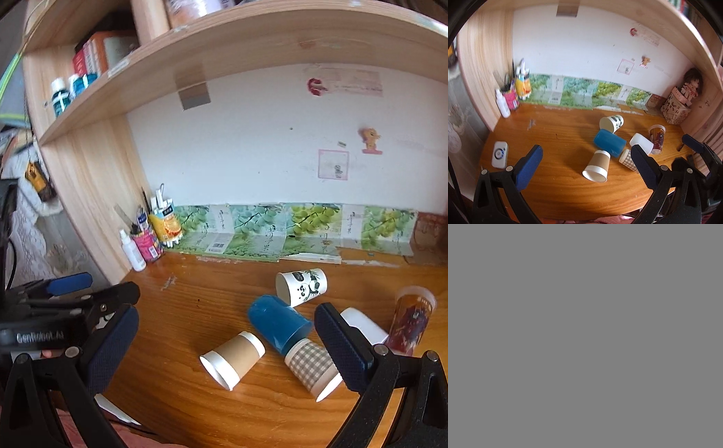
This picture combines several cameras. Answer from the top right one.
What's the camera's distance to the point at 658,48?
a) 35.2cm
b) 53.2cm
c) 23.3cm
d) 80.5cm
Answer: a) 35.2cm
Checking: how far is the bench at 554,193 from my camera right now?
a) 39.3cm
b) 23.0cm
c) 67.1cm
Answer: b) 23.0cm
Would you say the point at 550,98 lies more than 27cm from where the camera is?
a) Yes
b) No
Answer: a) Yes
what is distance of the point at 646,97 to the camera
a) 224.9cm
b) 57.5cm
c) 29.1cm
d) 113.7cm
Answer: b) 57.5cm
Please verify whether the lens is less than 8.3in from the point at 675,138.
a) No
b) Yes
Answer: a) No
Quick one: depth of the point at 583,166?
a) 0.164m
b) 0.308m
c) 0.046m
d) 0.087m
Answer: b) 0.308m
